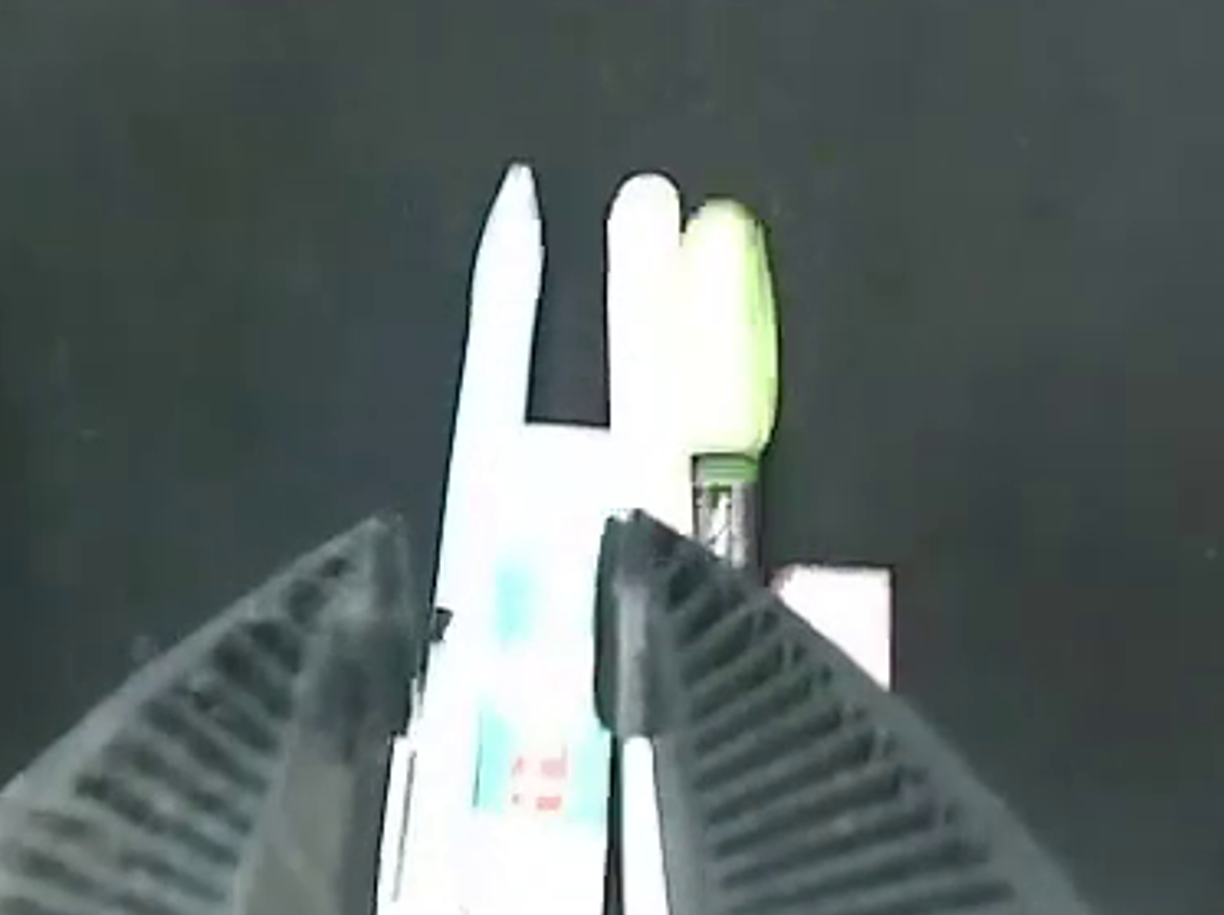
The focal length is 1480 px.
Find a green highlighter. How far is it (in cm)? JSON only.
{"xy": [726, 286], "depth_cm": 26.4}
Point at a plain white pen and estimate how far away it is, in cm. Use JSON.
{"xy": [648, 204], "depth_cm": 27.1}
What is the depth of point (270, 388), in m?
0.260
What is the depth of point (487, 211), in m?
0.271
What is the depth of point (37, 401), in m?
0.256
